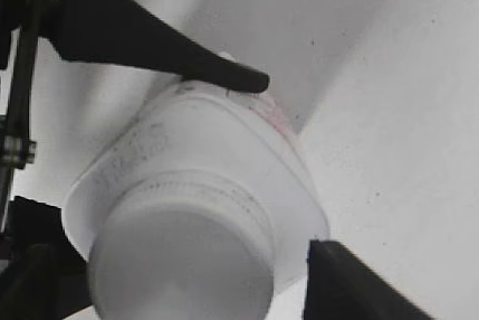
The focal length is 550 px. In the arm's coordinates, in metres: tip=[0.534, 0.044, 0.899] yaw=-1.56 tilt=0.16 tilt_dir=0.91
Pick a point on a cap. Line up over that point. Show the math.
Cap: pixel (181, 279)
Going straight down, the gripper lands at: (183, 283)
Offset right in the image ≈ 0.000 m
Offset up in the image ≈ 0.003 m
Image right, in the arm's axes = (cos(yaw), sin(yaw)) = (cos(-1.56), sin(-1.56)) = (0.011, -1.000)
Image up, in the arm's axes = (-sin(yaw), cos(yaw)) = (1.000, 0.011)
Move = offset right × image right + offset up × image up = 0.000 × (0.011, -1.000) + 0.003 × (1.000, 0.011) = (0.003, 0.000) m
Target = tip + move = (0.534, 0.044) + (0.003, 0.000) = (0.537, 0.044) m
Distance to move = √(0.003² + 0.000²) = 0.003 m
Lined up before the move (within 0.02 m)? 0.003 < 0.02, so yes
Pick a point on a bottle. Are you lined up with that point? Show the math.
Bottle: pixel (199, 146)
Going straight down, the gripper lands at: (183, 283)
Offset right in the image ≈ 0.001 m
Offset up in the image ≈ 0.025 m
Image right, in the arm's axes = (cos(yaw), sin(yaw)) = (cos(-1.56), sin(-1.56)) = (0.011, -1.000)
Image up, in the arm's axes = (-sin(yaw), cos(yaw)) = (1.000, 0.011)
Move = offset right × image right + offset up × image up = 0.001 × (0.011, -1.000) + 0.025 × (1.000, 0.011) = (0.025, -0.001) m
Target = tip + move = (0.534, 0.044) + (0.025, -0.001) = (0.559, 0.043) m
Distance to move = √(0.025² + (-0.001)²) = 0.025 m
Lined up (within 0.02 m)? 0.025 ≥ 0.02, so no
